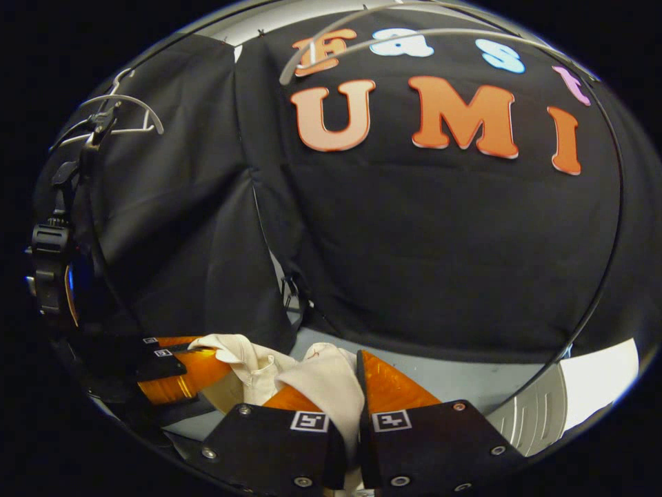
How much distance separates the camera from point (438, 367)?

Approximately 88.9 cm

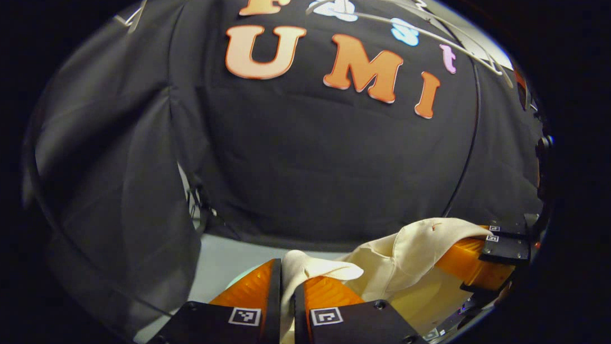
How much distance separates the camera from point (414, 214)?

Approximately 90.8 cm

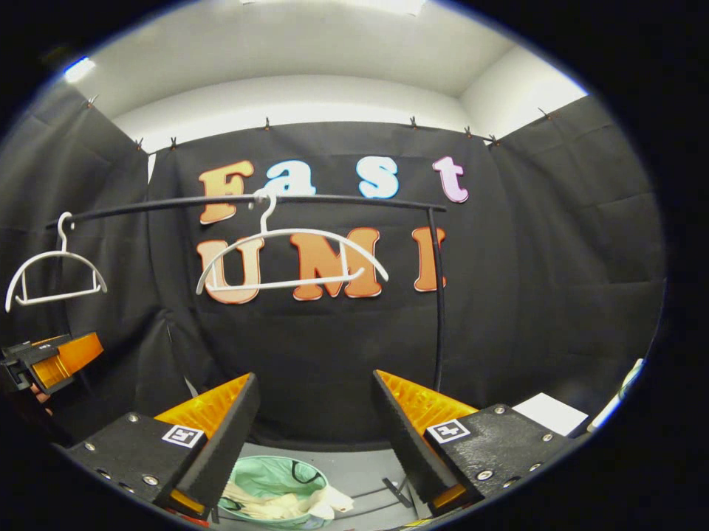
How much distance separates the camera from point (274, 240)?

Approximately 98.5 cm

